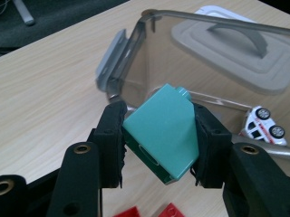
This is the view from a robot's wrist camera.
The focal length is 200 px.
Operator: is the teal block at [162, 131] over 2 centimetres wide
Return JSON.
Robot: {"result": true}
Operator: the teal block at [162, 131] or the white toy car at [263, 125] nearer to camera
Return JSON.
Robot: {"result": "teal block"}
